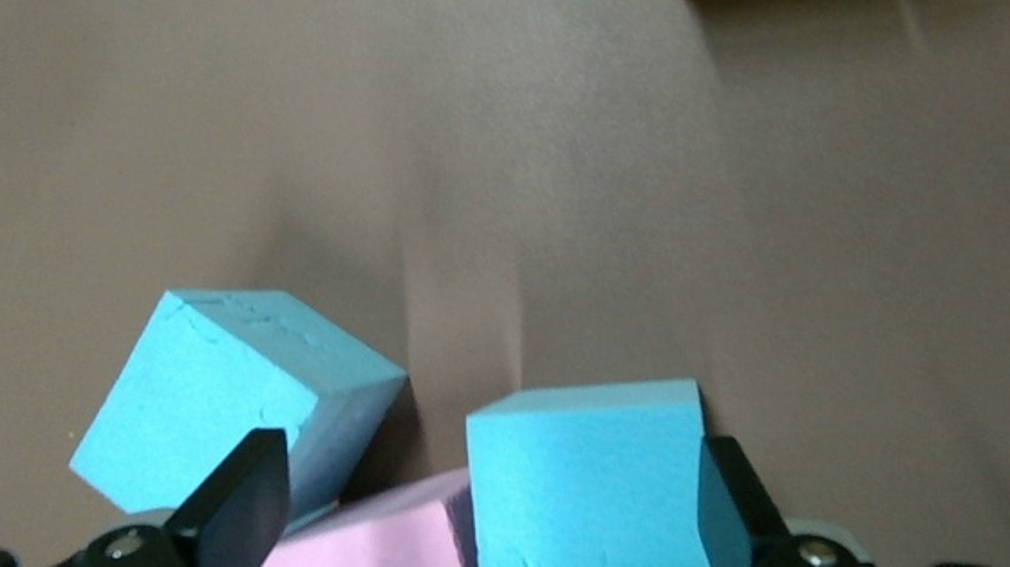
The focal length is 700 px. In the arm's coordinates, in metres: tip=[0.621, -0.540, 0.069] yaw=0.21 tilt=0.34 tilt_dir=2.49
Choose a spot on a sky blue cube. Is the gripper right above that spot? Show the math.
Sky blue cube: at (588, 501)
Going straight down, the gripper lands at: (507, 463)
Offset right in the picture ≈ 0.020 m
Offset up in the picture ≈ -0.007 m
Picture right, in the arm's axes = (cos(yaw), sin(yaw)) = (cos(0.21), sin(0.21)) = (0.978, 0.208)
Picture up, in the arm's axes = (-sin(yaw), cos(yaw)) = (-0.208, 0.978)
Move = offset right × picture right + offset up × picture up = 0.020 × (0.978, 0.208) + (-0.007) × (-0.208, 0.978) = (0.021, -0.003) m
Goal = tip + move = (0.621, -0.540) + (0.021, -0.003) = (0.642, -0.543) m
Distance to move = √(0.021² + (-0.003)²) = 0.021 m
Lined up (within 0.02 m)? 0.021 ≥ 0.02, so no
